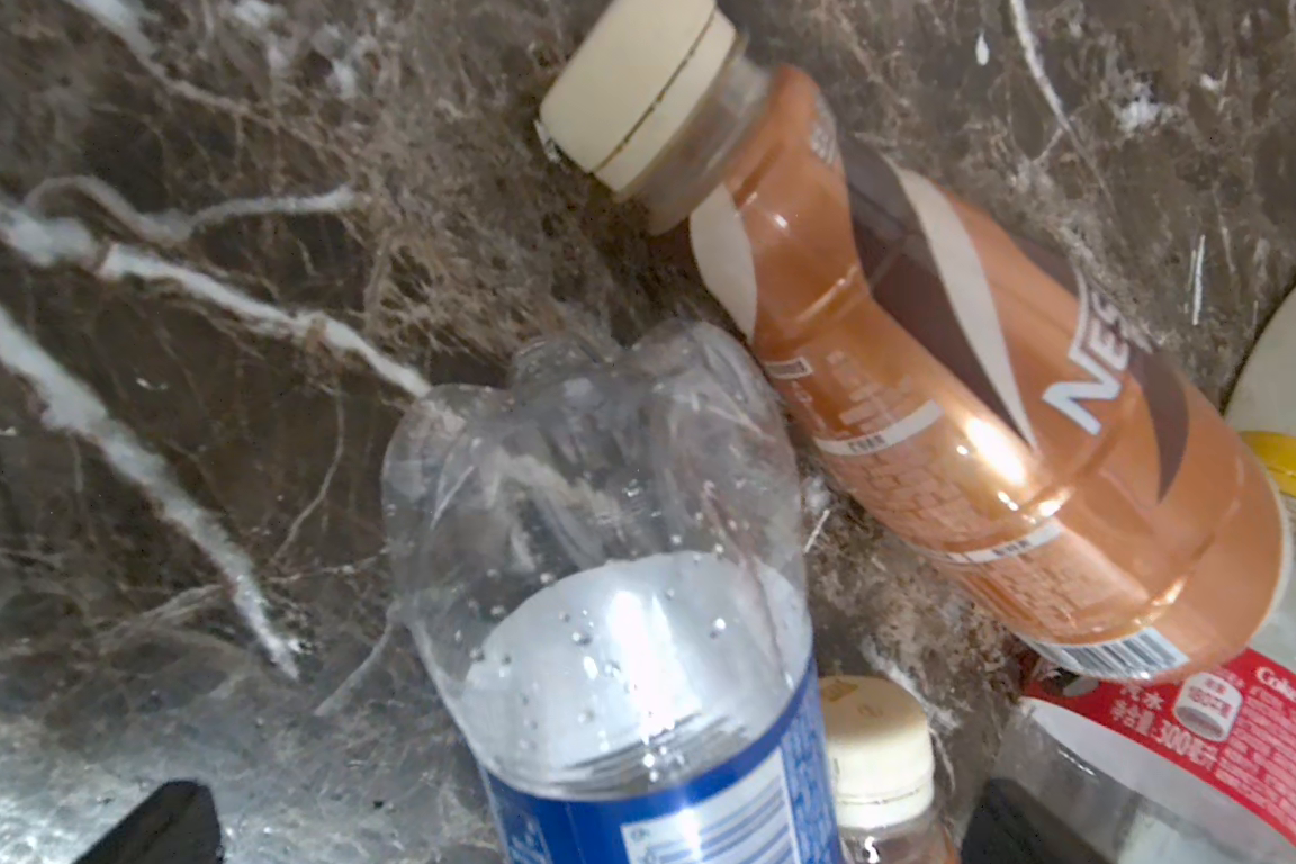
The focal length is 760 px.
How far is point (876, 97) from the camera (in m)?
0.174
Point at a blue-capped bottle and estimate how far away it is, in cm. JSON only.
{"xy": [590, 498], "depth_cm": 9.3}
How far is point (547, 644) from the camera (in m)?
0.092
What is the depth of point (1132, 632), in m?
0.143
